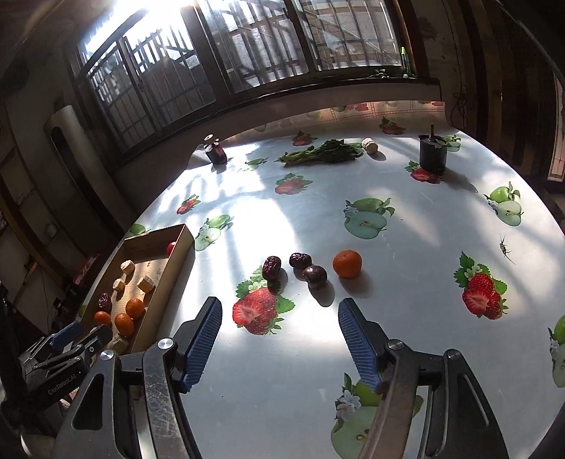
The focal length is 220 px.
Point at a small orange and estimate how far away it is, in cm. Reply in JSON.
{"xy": [347, 263], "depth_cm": 22.2}
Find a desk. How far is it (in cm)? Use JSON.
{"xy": [406, 219], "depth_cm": 26.7}
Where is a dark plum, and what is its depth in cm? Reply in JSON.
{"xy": [315, 276], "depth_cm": 22.8}
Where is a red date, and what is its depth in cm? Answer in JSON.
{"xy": [271, 267], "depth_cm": 25.6}
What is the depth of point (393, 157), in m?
0.391
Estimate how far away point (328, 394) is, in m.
0.153
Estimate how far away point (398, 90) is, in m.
0.870
